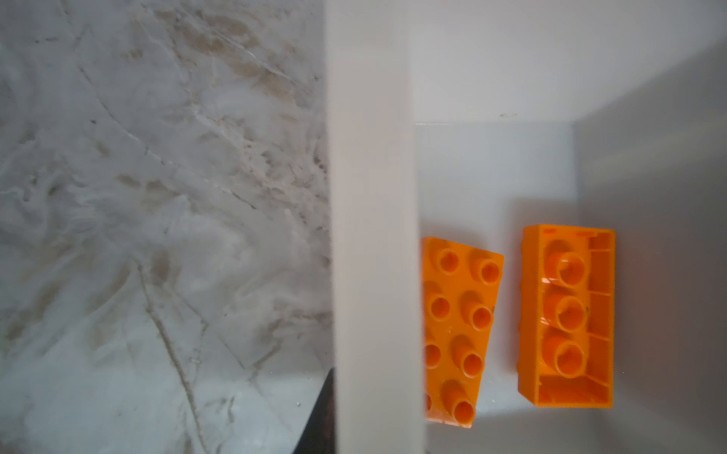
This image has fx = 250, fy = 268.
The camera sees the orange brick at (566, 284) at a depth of 10 cm.
